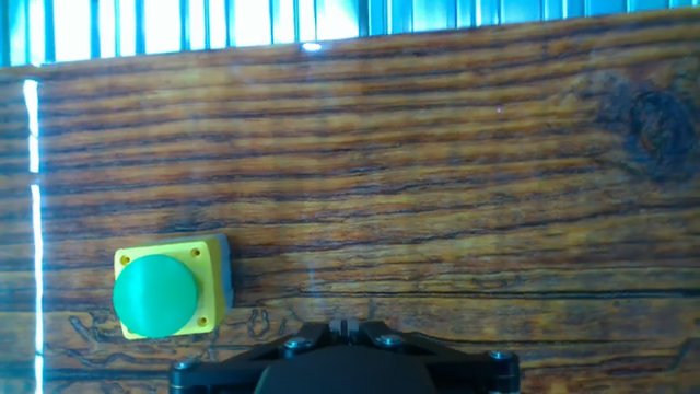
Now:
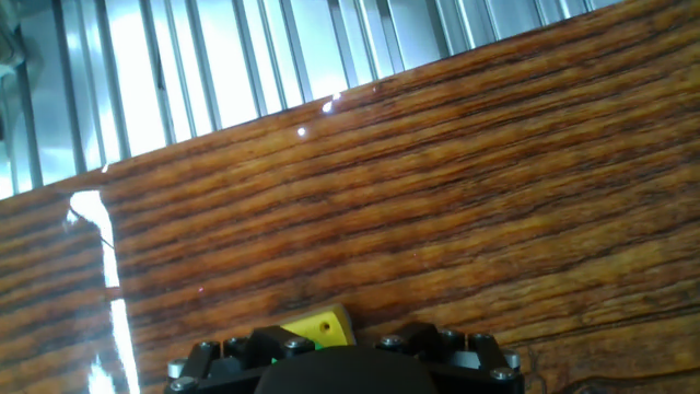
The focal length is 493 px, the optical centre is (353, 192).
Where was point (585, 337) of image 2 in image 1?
[418, 299]
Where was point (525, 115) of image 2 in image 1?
[418, 105]
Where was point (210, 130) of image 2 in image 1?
[133, 50]
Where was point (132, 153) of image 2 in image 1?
[56, 56]
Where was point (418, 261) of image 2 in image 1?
[298, 212]
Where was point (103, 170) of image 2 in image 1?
[28, 68]
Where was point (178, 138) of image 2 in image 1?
[102, 50]
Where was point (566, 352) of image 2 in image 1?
[399, 308]
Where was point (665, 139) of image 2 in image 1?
[527, 153]
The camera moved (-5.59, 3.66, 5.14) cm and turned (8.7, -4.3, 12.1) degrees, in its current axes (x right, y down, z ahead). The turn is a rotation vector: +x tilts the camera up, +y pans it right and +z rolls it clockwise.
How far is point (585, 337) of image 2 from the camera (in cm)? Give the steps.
Same point in image 1: (418, 299)
Lens distortion: small
With the camera's turn undone = (418, 299) rotated by (-8.7, 4.3, -12.1) degrees = (490, 361)
Parallax in x = 490 - 585 = -95 px
Pixels from centre = 490 - 353 = 137 px
Depth = (focal length * move right - pixels from centre * move ahead) / parallax = (493 * (-5.59) - 137 * 5.14) / (-95) = (-2755.87 - 704.18) / (-95) = -3460.05 / (-95) = 36.4 cm
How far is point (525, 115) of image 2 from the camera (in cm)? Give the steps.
Same point in image 1: (418, 105)
Lens distortion: small
With the camera's turn undone = (418, 105) rotated by (-8.7, 4.3, -12.1) degrees = (443, 164)
Parallax in x = 443 - 525 = -82 px
Pixels from centre = 443 - 353 = 90 px
Depth = (focal length * move right - pixels from centre * move ahead) / parallax = (493 * (-5.59) - 90 * 5.14) / (-82) = (-2755.87 - 462.6) / (-82) = -3218.47 / (-82) = 39.2 cm
